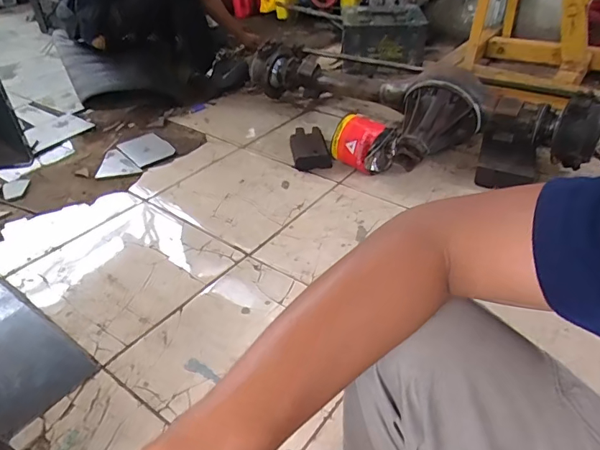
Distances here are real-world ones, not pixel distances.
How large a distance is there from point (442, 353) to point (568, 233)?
11.4 centimetres

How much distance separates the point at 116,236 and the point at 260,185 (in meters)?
0.427

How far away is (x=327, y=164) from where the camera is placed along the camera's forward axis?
1469 millimetres

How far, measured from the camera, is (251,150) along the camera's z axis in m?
1.540

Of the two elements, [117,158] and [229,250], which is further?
[117,158]

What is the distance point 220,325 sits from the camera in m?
0.966

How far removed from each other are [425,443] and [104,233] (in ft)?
3.544

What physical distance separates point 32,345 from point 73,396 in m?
0.174

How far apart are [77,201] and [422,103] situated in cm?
107.4

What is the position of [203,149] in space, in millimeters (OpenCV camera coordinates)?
(-329, -260, 1562)

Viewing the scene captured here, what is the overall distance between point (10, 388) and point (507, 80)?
1.524 meters

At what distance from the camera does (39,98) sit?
1.923m

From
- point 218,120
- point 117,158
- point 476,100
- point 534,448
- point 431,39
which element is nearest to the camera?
point 534,448

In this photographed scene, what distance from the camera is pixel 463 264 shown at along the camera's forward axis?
11.32 inches

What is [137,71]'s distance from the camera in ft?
6.077

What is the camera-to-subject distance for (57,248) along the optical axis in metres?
1.172

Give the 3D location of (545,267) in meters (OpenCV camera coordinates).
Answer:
(0.142, 0.024, 0.261)

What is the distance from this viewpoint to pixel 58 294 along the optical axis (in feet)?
3.392

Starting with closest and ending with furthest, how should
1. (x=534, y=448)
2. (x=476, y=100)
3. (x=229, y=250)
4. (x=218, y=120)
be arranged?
(x=534, y=448) → (x=229, y=250) → (x=476, y=100) → (x=218, y=120)

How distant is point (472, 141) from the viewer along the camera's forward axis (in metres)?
1.546

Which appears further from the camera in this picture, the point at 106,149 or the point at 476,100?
the point at 106,149

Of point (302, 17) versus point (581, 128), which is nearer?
point (581, 128)

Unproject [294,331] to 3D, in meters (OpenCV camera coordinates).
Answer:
(-0.003, 0.065, 0.277)
